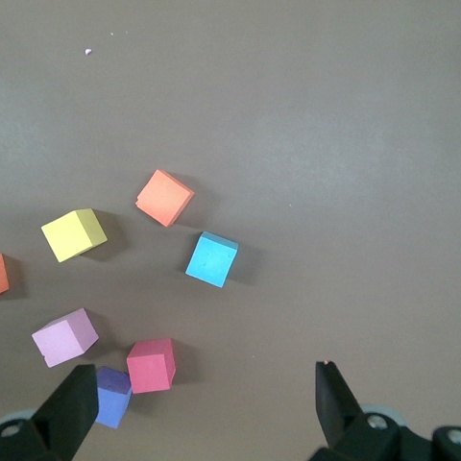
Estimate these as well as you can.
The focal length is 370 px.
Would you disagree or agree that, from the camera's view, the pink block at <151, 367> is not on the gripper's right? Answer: agree
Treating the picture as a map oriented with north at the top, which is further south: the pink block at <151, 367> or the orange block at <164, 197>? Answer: the pink block
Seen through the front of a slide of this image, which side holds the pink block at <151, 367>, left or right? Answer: left
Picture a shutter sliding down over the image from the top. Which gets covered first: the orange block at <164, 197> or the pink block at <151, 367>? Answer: the orange block
